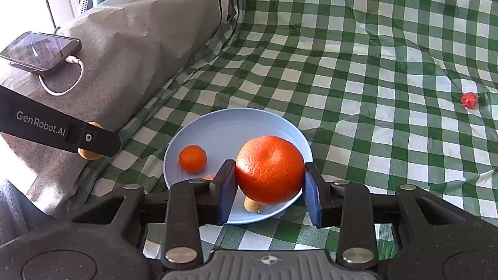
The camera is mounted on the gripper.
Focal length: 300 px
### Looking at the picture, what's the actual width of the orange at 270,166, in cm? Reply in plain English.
The width of the orange at 270,166 is 3.0cm.

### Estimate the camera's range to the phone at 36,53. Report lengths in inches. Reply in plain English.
Looking through the camera, the phone at 36,53 is about 12.7in away.

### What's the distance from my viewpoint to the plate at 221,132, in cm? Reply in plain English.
From the viewpoint of this photo, the plate at 221,132 is 43.3cm away.

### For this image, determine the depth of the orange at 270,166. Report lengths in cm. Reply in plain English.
Seen from the camera, the orange at 270,166 lies at a depth of 12.3cm.

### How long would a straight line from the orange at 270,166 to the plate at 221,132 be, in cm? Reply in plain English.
A straight line from the orange at 270,166 to the plate at 221,132 would be 31.9cm long.

